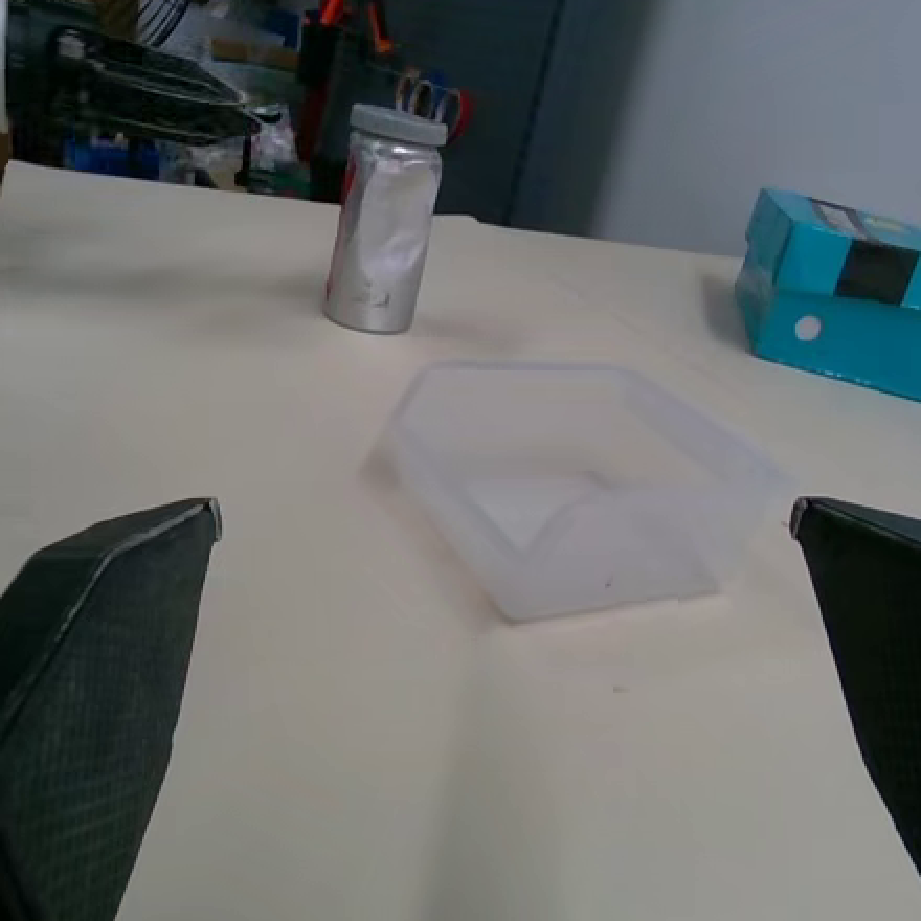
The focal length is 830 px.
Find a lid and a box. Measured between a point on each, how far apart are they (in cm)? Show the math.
Lid: pixel (390, 124), depth ≈ 43.0 cm
Box: pixel (850, 294), depth ≈ 60.6 cm
Difference across the image ≈ 32.5 cm
Depth difference = 60.6 - 43.0 = 17.6 cm
Straight-line distance = √(difference across the image² + depth difference²) = √(32.5² + 17.6²) = 37.0 cm
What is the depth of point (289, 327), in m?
0.476
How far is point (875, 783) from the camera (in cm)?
8.2
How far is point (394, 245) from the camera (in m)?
0.461
